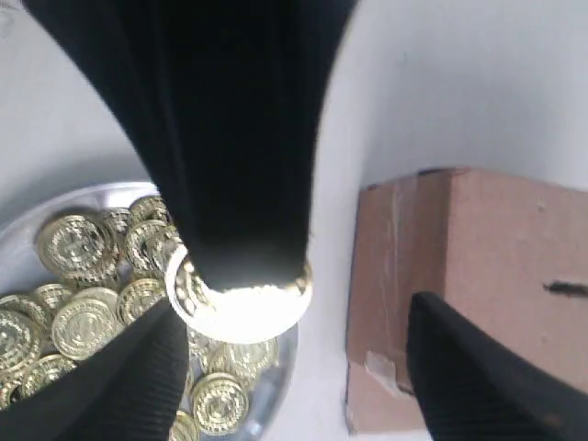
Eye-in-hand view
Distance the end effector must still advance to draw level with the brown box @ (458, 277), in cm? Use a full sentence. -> Along the gripper's pointing direction, the brown box @ (458, 277) lies ahead of the fingertips by 10.6 centimeters.
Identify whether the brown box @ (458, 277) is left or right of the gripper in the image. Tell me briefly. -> The brown box @ (458, 277) is positioned to the gripper's right.
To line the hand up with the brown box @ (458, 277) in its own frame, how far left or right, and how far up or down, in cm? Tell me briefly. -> Go 8.6 centimeters to the right and 4.7 centimeters down.
